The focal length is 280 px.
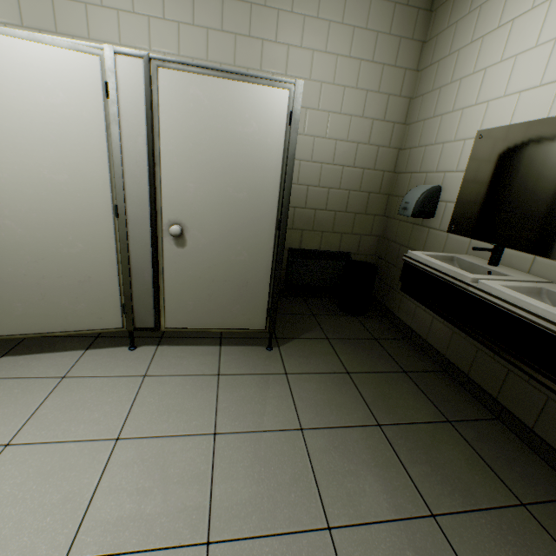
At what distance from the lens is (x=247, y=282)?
2.14m

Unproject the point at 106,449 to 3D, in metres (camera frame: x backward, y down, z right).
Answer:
(-1.40, 0.87, -0.87)

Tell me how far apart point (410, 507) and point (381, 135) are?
10.6 ft

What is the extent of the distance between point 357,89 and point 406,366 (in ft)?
9.09

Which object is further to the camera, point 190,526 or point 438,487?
point 438,487

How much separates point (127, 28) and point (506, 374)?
4070 mm

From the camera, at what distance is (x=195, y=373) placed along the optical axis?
2000 millimetres

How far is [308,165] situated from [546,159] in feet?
6.41

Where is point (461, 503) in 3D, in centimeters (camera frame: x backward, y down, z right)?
(-134, 108, 88)

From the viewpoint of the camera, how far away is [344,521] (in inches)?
47.7

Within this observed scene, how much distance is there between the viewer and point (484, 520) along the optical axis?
1.27m

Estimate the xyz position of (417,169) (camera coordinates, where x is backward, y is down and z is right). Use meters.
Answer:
(-2.86, -1.11, 1.44)

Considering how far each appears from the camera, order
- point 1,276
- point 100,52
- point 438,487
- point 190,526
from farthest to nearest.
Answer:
point 1,276, point 100,52, point 438,487, point 190,526

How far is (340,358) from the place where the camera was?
7.80 feet

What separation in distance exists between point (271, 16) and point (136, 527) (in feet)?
12.3

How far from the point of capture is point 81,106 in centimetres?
159

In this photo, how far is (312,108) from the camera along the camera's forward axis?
9.43ft

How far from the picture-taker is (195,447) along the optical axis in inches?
57.6

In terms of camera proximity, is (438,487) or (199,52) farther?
(199,52)

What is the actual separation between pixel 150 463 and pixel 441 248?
8.68 feet

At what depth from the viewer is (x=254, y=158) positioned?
185cm

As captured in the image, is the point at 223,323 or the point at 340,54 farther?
the point at 340,54

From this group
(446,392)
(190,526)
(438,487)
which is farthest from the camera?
(446,392)
